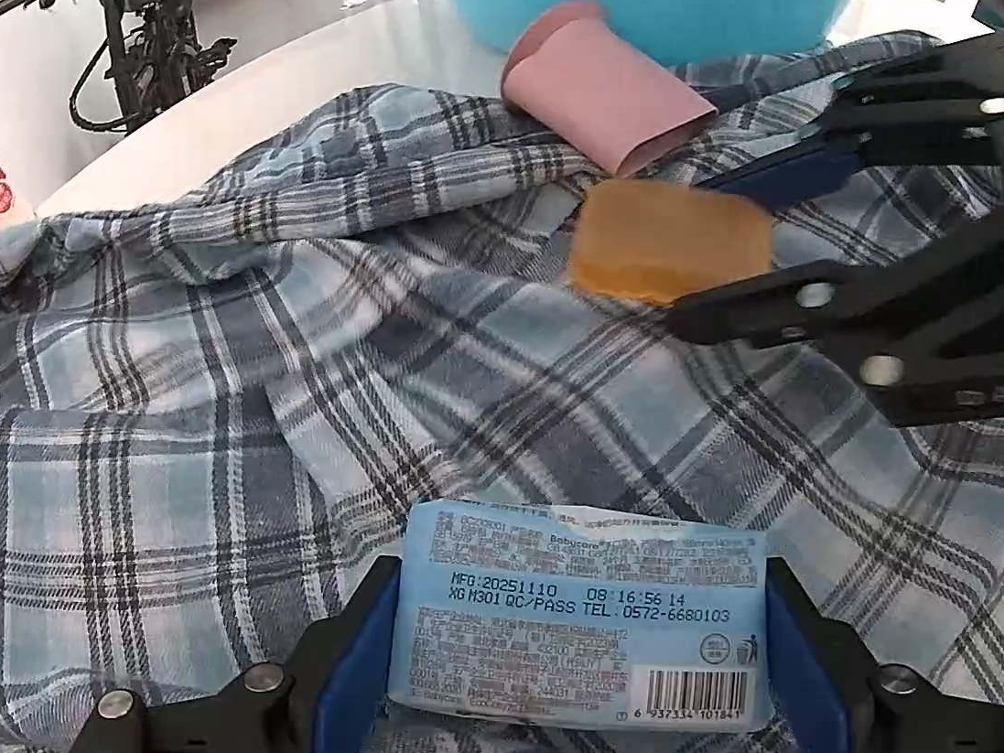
Input: what is distance of the blue wipes packet located at (582,614) to the camera
Output: The z-distance from the camera to the blue wipes packet located at (582,614) is 9.9 centimetres.
Input: Guess how far the soap bar located at (669,243) is from the lens.
Output: The soap bar located at (669,243) is at a depth of 16.0 centimetres.
Input: longest dimension the soap bar located at (669,243)
Output: The actual length of the soap bar located at (669,243) is close to 6.0 centimetres.
Input: Tell me which of the plaid shirt located at (152,422) and the white desk located at (289,74) sits nearer to the lens.
Output: Of the plaid shirt located at (152,422) and the white desk located at (289,74), the shallower in depth is the plaid shirt.
